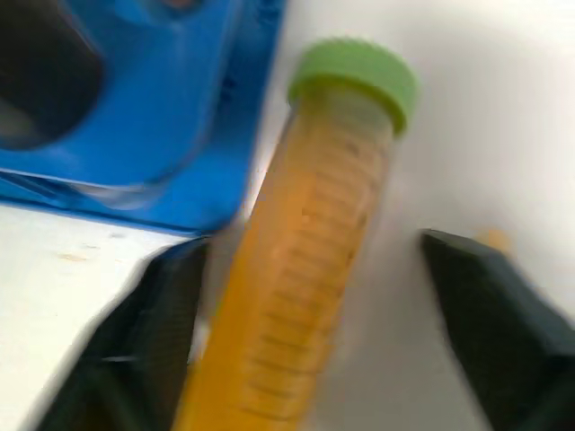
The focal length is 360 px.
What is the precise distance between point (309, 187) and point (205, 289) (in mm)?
42

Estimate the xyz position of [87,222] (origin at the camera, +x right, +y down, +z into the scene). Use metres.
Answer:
(-0.060, 0.002, 0.107)

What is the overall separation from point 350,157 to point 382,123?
1.4 cm

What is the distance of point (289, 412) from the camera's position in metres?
0.079

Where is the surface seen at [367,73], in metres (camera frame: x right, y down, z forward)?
(0.020, -0.035, 0.088)

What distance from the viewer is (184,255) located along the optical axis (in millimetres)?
83

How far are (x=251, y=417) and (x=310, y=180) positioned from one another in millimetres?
53

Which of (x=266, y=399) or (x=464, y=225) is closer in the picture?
(x=266, y=399)

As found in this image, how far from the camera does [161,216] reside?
10.2 centimetres

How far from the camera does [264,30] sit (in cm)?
11.3

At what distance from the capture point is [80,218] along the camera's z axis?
0.350 feet

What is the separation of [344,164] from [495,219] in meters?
0.054

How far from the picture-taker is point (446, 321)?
0.084m

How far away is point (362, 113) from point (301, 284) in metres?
0.044

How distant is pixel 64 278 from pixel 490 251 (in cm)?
11.3

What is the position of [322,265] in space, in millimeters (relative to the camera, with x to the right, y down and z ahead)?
(8, 11, 79)

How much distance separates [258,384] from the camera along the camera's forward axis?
75 mm

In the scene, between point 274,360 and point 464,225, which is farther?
point 464,225

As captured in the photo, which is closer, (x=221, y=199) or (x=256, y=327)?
(x=256, y=327)

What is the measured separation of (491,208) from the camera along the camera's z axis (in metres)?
0.104

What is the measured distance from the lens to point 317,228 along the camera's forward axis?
0.260ft
